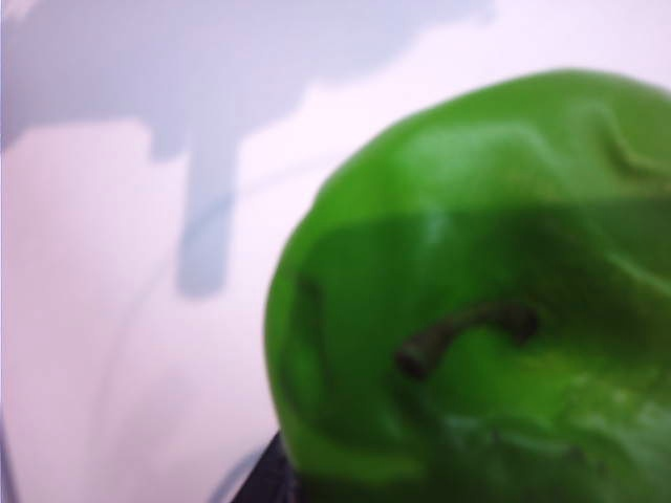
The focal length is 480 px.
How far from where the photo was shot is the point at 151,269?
6.47 inches

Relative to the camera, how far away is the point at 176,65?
179 millimetres

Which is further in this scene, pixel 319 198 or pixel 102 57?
pixel 102 57

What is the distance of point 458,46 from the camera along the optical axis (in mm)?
134

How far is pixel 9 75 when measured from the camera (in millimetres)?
223

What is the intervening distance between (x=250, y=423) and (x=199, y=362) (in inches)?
1.02

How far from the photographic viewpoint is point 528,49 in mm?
126

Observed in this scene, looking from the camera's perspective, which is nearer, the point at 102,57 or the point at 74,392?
the point at 74,392

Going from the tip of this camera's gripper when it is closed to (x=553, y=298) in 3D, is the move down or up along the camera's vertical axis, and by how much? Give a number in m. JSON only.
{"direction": "up", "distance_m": 0.025}

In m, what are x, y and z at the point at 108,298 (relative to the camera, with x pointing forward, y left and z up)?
(0.169, 0.082, -0.017)

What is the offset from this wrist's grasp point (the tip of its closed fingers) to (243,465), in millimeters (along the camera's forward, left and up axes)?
(40, 19, -24)

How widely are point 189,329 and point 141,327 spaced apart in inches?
0.80

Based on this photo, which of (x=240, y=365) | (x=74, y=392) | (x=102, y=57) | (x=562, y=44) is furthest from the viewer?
(x=102, y=57)

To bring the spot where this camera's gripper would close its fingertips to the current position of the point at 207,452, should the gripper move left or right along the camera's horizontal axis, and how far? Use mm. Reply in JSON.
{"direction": "left", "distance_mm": 31}

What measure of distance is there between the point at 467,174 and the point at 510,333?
0.045 m

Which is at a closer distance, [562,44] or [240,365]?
[562,44]

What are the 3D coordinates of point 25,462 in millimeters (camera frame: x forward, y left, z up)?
(170, 113, -76)

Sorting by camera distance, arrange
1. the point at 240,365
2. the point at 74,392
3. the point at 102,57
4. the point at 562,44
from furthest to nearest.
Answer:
the point at 102,57 > the point at 74,392 > the point at 240,365 > the point at 562,44

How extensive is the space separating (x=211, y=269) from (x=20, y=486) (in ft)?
0.354

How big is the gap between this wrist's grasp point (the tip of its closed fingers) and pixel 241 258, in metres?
0.068

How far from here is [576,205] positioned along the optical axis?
11.9 cm

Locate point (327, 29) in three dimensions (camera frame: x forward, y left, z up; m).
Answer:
(0.154, 0.004, 0.071)

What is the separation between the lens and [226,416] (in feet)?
0.464

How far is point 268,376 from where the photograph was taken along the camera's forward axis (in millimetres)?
139

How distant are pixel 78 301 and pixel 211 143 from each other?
0.076m

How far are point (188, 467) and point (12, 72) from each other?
20.1 cm

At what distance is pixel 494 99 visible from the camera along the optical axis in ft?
0.431
